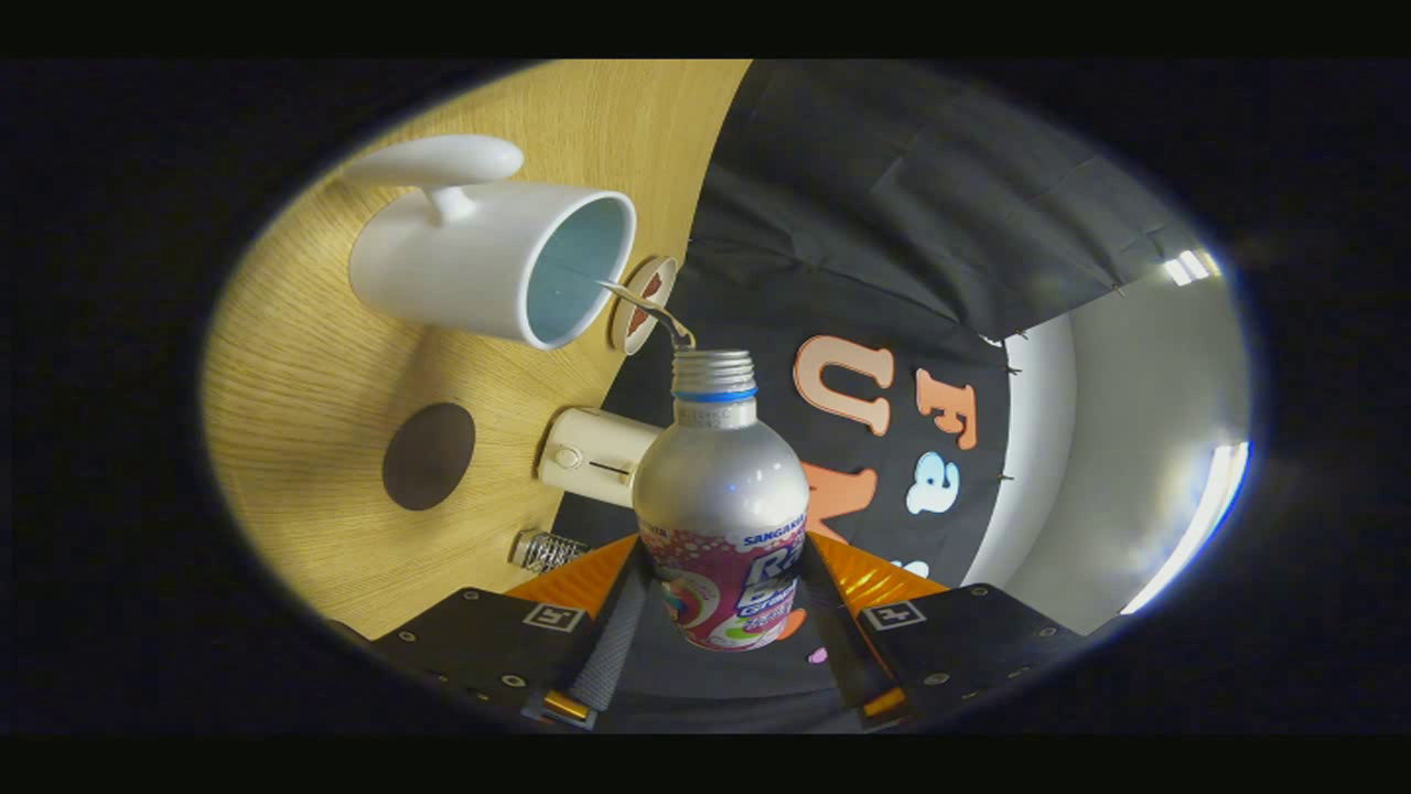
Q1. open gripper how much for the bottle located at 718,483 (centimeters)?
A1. 5.9 centimeters

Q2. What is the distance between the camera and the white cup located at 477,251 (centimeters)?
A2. 9.7 centimeters

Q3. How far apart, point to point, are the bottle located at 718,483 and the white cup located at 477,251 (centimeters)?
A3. 12.6 centimeters

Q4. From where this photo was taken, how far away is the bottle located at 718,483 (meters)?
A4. 0.106 meters

